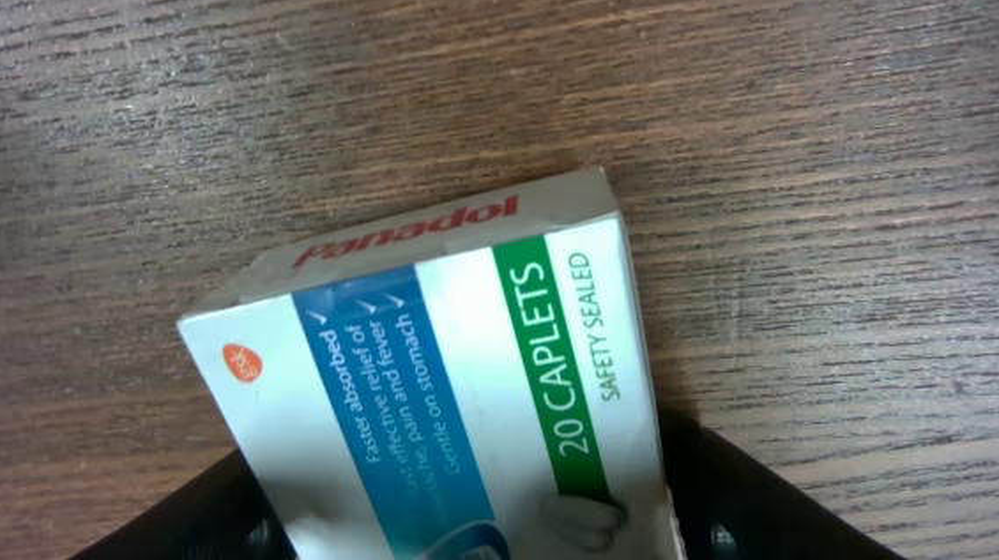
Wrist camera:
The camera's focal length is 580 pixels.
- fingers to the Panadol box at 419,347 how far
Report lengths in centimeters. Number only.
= 3.7
